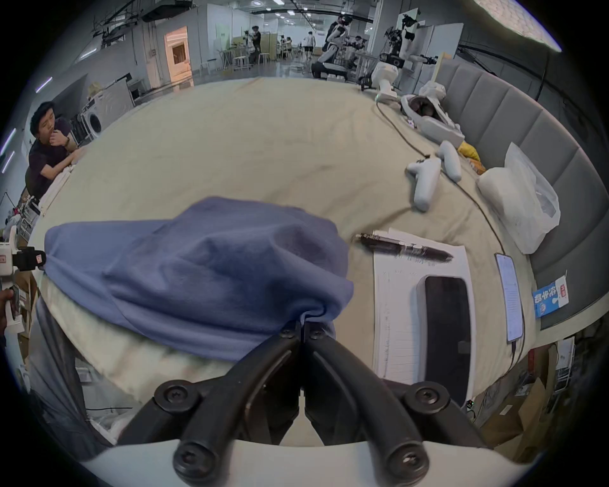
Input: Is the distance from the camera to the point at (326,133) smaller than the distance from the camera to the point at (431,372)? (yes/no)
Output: No
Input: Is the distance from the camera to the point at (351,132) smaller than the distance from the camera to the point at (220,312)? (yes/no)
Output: No
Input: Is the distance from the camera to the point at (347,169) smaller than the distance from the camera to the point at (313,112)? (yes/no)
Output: Yes
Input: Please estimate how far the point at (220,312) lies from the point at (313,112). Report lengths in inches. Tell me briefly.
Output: Estimated: 17.9 in.
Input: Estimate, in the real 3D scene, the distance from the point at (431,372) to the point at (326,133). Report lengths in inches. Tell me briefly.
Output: 15.7 in
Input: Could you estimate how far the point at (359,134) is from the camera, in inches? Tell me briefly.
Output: Estimated at 12.8 in.
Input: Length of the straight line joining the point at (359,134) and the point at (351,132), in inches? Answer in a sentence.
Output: I get 0.7 in.
